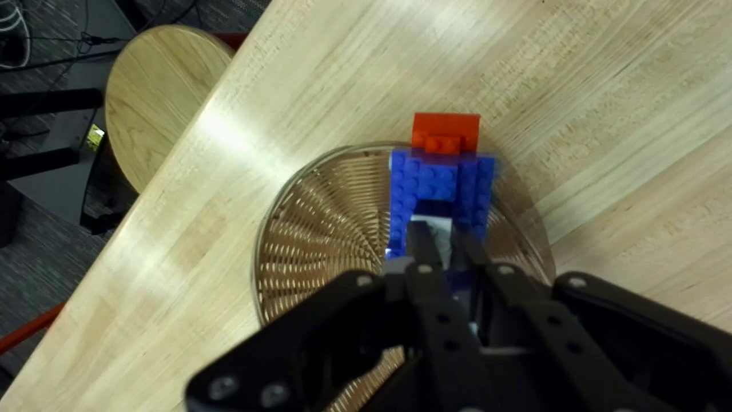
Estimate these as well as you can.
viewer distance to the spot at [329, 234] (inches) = 10.9
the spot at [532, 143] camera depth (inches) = 9.7
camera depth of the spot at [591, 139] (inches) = 9.3
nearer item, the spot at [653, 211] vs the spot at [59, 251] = spot at [653, 211]
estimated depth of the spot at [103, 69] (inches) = 52.8
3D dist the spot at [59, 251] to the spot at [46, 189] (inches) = 24.3
